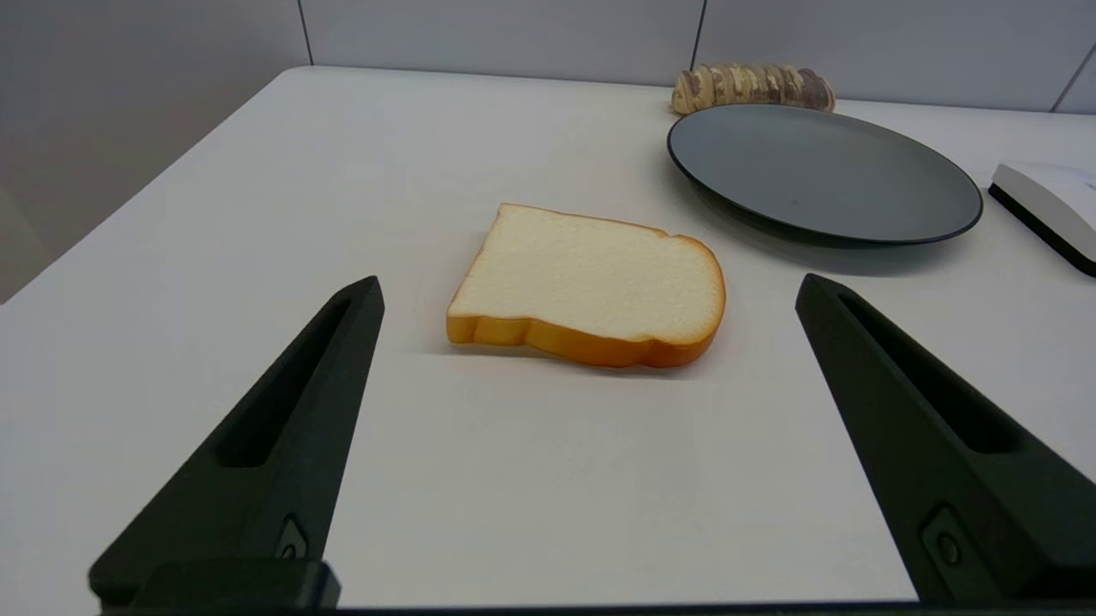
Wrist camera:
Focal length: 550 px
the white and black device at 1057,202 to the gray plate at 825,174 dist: 148 millimeters.
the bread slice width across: 134 millimeters.
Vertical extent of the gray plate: 21 millimeters.
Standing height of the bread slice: 22 millimeters.
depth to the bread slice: 288 millimeters.
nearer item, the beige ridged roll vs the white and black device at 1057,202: The white and black device.
